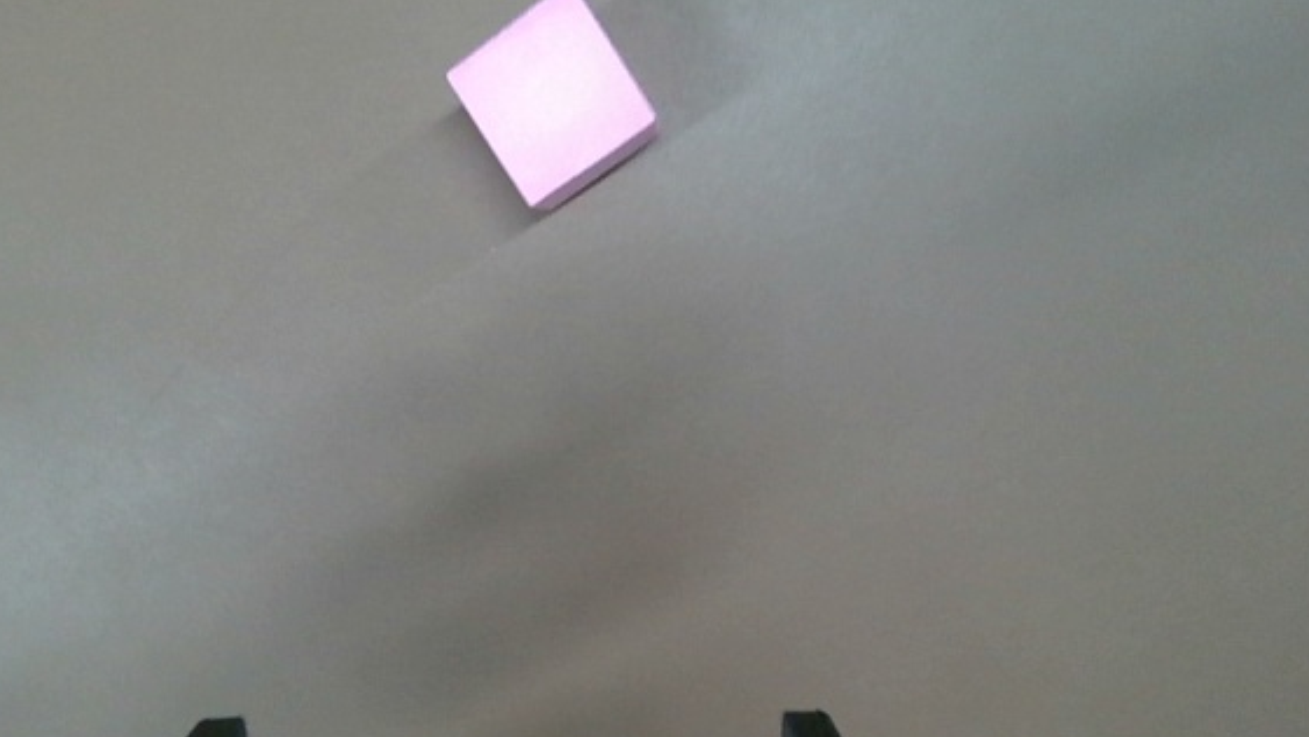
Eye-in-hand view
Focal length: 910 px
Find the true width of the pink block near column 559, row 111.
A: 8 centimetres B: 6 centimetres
B
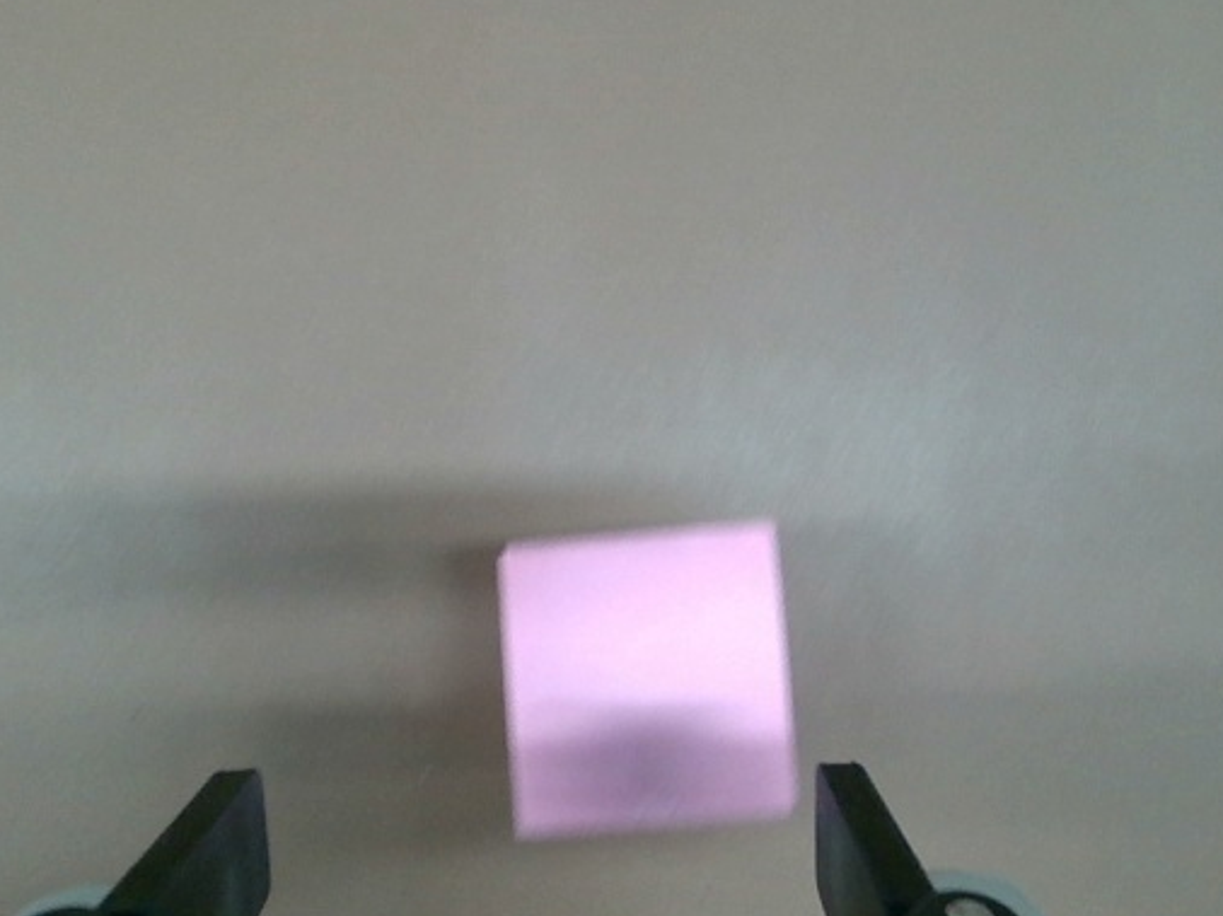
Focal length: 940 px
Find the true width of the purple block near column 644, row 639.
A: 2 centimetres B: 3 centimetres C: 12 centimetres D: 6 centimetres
D
